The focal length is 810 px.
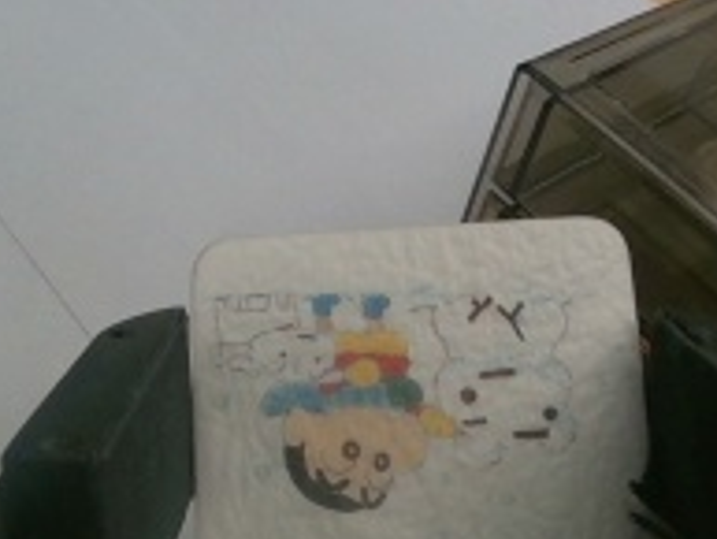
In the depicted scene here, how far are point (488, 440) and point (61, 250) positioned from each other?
0.197 m

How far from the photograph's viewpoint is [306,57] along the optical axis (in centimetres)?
32.4

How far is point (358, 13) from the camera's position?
1.139 ft

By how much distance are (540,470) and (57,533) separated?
0.048 meters

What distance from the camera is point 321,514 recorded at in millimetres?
84

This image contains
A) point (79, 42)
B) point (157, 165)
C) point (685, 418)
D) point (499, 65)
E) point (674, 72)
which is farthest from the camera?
point (499, 65)

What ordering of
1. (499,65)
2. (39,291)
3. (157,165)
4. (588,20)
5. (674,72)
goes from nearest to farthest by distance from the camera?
(674,72), (39,291), (157,165), (499,65), (588,20)

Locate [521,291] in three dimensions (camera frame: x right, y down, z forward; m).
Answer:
(0.018, 0.003, 0.089)

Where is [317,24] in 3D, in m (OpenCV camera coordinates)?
(-0.017, -0.100, 0.338)

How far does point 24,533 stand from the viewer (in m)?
0.065

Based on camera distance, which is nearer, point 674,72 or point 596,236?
point 596,236

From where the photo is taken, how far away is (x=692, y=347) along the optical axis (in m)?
0.082

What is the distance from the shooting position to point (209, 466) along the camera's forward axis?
0.087 metres

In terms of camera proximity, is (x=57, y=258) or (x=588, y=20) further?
(x=588, y=20)

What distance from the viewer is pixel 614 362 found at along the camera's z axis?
0.087 meters

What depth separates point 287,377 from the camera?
3.45 inches

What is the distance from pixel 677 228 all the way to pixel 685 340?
78 mm

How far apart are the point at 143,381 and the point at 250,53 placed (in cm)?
26.2

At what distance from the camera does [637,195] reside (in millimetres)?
160

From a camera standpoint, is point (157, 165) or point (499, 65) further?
point (499, 65)

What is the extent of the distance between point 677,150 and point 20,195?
20.0 cm

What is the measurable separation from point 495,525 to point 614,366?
0.84 inches

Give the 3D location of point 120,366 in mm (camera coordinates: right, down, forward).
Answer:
(-24, 10, 80)
